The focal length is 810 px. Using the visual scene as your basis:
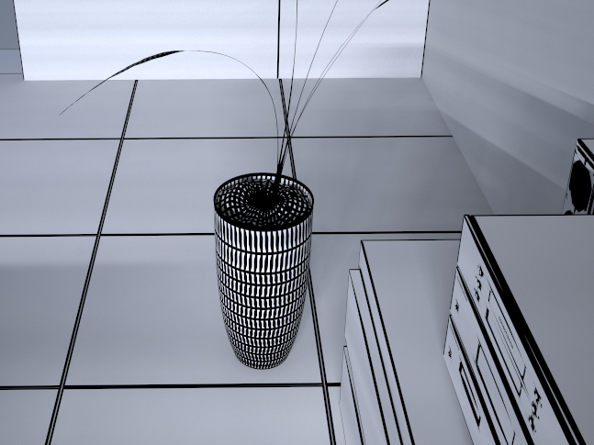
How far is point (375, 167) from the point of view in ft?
9.08

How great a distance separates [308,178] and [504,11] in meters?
0.81

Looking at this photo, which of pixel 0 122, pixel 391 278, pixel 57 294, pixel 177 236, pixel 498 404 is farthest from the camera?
pixel 0 122

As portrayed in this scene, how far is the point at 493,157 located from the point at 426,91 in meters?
0.83

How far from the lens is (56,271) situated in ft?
7.31

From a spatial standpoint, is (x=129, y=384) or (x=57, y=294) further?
(x=57, y=294)

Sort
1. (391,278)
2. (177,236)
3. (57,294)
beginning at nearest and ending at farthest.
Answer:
(391,278)
(57,294)
(177,236)

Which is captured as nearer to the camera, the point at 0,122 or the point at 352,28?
the point at 0,122

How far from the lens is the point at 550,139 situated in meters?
2.09

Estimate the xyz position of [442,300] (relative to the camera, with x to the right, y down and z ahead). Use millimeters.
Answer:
(256, 134, 1484)

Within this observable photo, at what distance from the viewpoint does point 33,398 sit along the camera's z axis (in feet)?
6.07

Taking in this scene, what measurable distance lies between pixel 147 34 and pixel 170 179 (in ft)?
2.78

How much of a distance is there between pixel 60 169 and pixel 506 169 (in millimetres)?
1434

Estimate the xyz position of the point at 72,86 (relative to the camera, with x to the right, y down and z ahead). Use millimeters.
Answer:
(-924, -554, 3233)

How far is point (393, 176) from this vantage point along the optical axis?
8.92ft

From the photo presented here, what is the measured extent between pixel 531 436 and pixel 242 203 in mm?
914

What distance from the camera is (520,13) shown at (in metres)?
2.24

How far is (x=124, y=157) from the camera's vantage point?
2765 mm

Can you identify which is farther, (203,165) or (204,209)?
(203,165)

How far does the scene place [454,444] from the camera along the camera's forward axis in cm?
122

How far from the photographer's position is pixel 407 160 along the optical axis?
2.82m

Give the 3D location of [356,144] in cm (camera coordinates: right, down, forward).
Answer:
(21, -28, 290)

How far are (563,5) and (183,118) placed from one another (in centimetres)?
152
